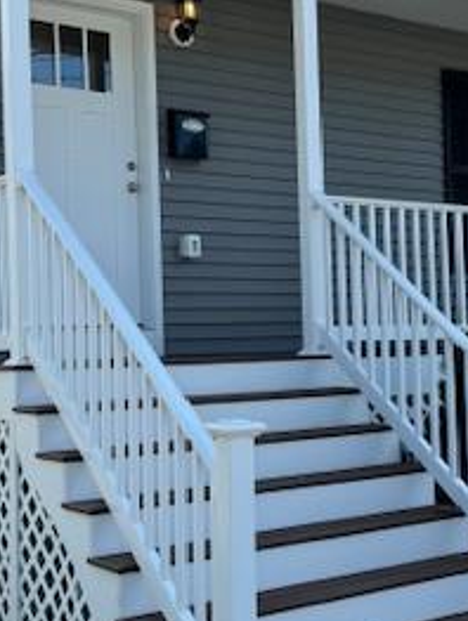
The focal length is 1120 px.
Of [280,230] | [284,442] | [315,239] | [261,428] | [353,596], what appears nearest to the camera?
[261,428]

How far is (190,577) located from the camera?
3.90 metres

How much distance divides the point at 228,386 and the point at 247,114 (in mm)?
2450

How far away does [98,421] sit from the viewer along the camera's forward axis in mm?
4222

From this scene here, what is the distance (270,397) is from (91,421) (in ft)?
4.02

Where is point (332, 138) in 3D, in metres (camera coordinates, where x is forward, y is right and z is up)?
(7.62, 0.67, 1.18)

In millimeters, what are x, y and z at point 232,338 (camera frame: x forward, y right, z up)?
(7054, -4, -178)

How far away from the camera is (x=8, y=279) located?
192 inches

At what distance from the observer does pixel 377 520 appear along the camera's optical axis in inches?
183

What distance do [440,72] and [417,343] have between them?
372 centimetres

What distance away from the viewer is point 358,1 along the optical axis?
7.48 m

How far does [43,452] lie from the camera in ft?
14.7

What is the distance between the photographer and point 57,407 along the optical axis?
4.47m

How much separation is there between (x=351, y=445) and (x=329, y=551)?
0.81 metres

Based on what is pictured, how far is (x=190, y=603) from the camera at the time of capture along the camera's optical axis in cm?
364

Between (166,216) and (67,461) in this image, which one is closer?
(67,461)

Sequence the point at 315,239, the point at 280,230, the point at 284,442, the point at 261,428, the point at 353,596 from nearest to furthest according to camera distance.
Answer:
the point at 261,428
the point at 353,596
the point at 284,442
the point at 315,239
the point at 280,230

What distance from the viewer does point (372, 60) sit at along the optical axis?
7836mm

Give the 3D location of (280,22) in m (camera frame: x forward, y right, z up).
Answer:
(7.33, 0.31, 1.89)

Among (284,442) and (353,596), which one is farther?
(284,442)

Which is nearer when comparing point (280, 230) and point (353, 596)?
point (353, 596)

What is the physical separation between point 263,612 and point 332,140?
172 inches

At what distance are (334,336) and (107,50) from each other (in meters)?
2.33
